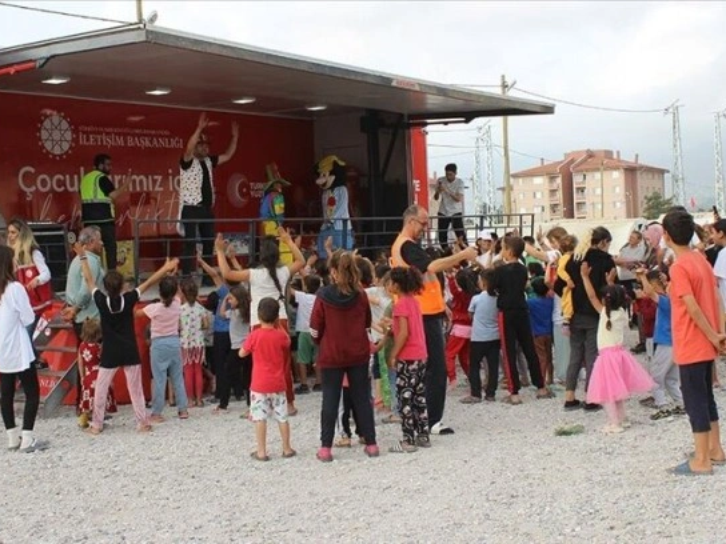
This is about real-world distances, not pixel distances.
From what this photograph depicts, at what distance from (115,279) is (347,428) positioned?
2353 millimetres

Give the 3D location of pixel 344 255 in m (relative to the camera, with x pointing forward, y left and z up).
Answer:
(7.54, 0.13, 0.12)

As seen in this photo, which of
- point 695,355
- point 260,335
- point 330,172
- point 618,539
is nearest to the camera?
point 618,539

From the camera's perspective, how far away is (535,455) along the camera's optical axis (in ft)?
24.2

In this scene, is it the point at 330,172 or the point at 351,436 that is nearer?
the point at 351,436

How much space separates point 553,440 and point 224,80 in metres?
6.35

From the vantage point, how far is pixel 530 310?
10555 millimetres

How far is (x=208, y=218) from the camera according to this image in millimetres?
12992

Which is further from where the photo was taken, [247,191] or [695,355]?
[247,191]

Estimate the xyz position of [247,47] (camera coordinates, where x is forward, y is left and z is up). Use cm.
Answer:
(989, 109, 213)

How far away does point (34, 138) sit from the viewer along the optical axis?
494 inches

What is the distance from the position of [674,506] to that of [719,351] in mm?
1164

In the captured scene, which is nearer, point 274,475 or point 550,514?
point 550,514

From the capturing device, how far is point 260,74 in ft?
38.5

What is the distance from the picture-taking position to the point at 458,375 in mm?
12125

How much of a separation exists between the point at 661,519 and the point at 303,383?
5915 millimetres

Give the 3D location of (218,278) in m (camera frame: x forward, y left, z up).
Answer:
(10.87, 1.51, -0.06)

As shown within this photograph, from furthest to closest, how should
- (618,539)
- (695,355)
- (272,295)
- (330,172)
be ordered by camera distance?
(330,172) → (272,295) → (695,355) → (618,539)

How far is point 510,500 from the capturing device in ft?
20.1

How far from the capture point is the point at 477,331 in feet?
32.3

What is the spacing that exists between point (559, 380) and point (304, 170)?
23.5 feet

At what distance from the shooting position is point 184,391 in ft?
31.4

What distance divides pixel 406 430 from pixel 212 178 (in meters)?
7.48
